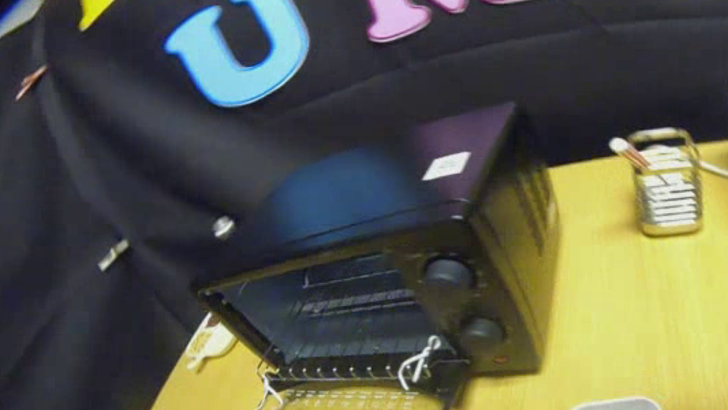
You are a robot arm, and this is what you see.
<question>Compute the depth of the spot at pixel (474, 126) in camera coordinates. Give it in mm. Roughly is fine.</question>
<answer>About 416 millimeters.</answer>
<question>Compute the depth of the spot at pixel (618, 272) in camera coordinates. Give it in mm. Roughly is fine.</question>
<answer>About 400 millimeters.</answer>
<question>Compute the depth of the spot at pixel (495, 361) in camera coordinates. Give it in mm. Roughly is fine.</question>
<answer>About 349 millimeters.</answer>
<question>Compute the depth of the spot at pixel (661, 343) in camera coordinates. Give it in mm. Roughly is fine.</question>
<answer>About 289 millimeters.</answer>
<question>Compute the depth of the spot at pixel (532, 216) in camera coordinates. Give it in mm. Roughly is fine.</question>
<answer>About 398 millimeters.</answer>
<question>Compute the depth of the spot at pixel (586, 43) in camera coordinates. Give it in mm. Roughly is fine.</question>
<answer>About 643 millimeters.</answer>
